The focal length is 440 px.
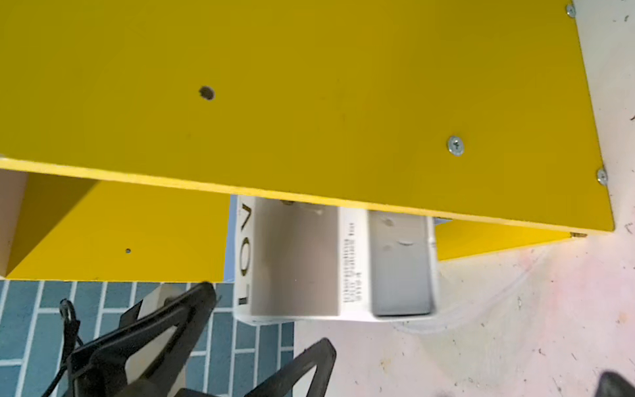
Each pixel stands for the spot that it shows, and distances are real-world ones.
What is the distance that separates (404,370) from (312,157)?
362mm

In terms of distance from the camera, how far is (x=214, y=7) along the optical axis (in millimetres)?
200

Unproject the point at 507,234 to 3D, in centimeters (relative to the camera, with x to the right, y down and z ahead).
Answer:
(16.1, 2.8, 36.4)

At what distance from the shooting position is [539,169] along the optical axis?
0.266 m

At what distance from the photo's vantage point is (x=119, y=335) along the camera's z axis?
0.227 meters

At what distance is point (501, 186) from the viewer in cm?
25.0

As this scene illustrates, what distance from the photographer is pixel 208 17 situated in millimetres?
198

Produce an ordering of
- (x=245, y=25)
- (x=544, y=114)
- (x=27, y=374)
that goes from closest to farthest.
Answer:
1. (x=245, y=25)
2. (x=544, y=114)
3. (x=27, y=374)

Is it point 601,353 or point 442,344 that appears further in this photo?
point 442,344

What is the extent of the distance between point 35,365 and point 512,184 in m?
0.710

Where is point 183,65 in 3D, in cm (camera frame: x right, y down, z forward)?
(-5.5, -5.3, 19.0)

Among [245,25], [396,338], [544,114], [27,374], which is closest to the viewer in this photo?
[245,25]

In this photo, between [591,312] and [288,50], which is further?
[591,312]

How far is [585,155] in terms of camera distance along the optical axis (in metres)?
0.290

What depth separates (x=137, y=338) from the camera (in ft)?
0.737

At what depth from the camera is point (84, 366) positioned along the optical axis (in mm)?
222

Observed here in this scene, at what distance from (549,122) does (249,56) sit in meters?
0.204

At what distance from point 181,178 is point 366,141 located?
8.8 centimetres

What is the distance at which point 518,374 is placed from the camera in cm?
35.7

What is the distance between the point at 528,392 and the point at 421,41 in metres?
0.268

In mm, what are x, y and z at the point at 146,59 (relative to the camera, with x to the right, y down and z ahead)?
(-68, -53, 185)

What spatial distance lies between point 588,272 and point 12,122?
0.337 meters

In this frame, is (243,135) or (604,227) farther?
(604,227)
